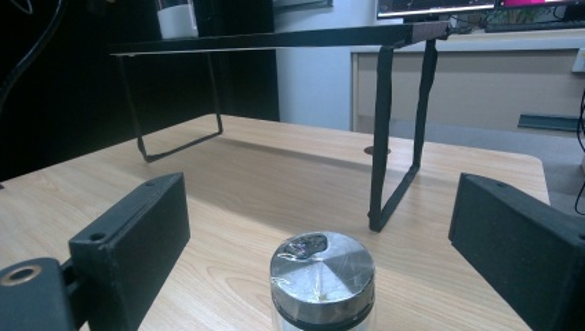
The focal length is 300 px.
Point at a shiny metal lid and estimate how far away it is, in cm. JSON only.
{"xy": [322, 264], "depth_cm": 17.9}
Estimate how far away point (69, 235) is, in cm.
43.8
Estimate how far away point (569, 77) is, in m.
1.29
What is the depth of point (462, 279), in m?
0.33
